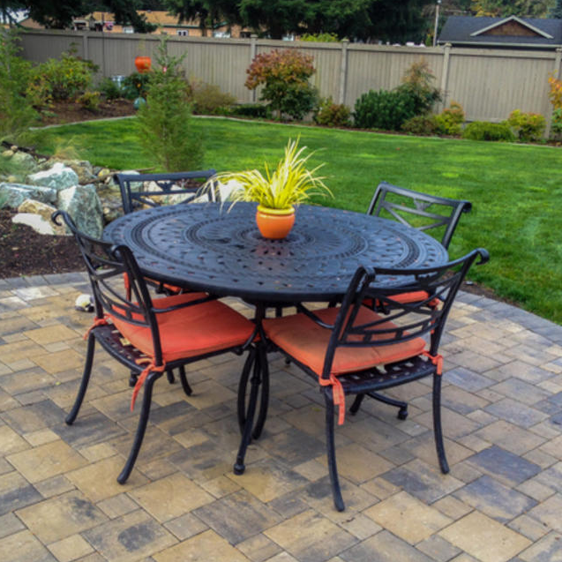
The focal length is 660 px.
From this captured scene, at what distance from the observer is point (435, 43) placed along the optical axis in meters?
31.5

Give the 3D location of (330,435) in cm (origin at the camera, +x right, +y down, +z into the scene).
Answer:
(18, 56, 242)

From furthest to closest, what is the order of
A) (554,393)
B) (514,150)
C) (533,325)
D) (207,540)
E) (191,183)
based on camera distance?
(514,150) → (191,183) → (533,325) → (554,393) → (207,540)

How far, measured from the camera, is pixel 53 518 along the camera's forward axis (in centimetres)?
224

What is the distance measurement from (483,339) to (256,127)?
9.38m

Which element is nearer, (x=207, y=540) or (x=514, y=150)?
(x=207, y=540)

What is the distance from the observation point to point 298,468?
2605 mm

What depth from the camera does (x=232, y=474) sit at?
2545mm

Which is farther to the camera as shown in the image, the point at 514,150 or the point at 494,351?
the point at 514,150

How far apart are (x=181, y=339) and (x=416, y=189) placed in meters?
5.75

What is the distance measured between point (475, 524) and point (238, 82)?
48.0 feet

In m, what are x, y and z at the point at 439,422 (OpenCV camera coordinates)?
(0.64, 0.57, 2.67)

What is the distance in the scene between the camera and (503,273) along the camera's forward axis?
200 inches

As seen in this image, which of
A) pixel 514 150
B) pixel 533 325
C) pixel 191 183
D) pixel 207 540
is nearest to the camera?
pixel 207 540

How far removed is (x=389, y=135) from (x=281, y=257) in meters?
10.6

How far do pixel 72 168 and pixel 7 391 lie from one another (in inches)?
167

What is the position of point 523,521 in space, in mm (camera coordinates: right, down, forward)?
(860, 854, 2360)

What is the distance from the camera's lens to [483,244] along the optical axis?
5.67m

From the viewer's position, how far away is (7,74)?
707 centimetres

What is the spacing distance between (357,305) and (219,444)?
0.92 metres

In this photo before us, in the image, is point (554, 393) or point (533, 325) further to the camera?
point (533, 325)

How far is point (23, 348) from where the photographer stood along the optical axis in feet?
11.4

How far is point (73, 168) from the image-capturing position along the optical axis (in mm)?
6843
